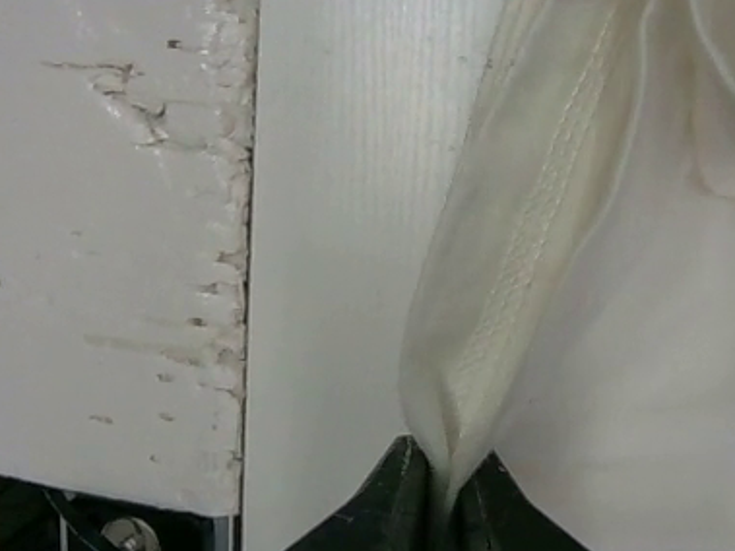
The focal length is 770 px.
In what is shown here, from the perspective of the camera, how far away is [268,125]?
309 mm

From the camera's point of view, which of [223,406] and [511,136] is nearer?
[511,136]

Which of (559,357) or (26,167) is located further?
(26,167)

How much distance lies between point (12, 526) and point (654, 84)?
0.344 m

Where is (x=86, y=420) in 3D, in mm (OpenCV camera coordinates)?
(-125, 65, 350)

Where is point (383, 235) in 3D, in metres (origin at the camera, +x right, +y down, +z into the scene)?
(0.007, -0.015, 0.304)

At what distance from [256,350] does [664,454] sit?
0.170 metres

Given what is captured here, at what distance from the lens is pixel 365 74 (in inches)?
11.69

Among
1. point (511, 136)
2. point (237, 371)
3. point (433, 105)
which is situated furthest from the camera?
point (237, 371)

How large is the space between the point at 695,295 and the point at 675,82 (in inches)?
2.98

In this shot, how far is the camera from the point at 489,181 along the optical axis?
19.5 cm

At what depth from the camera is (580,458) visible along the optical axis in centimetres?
28.5

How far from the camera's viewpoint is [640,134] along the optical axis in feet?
0.866

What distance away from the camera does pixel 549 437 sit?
0.938 ft

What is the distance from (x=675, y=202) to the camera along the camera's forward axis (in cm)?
26.8

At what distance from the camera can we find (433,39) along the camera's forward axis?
0.288m

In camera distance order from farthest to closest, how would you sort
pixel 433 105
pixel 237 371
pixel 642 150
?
pixel 237 371 > pixel 433 105 > pixel 642 150

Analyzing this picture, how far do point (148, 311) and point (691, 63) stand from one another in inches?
9.20

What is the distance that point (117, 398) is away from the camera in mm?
344

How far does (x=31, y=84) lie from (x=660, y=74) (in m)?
0.247

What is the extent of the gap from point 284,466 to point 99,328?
0.100m

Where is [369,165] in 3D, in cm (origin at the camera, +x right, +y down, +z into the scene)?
(0.1, -4.2, 30.1)

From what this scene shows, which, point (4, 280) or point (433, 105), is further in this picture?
point (4, 280)
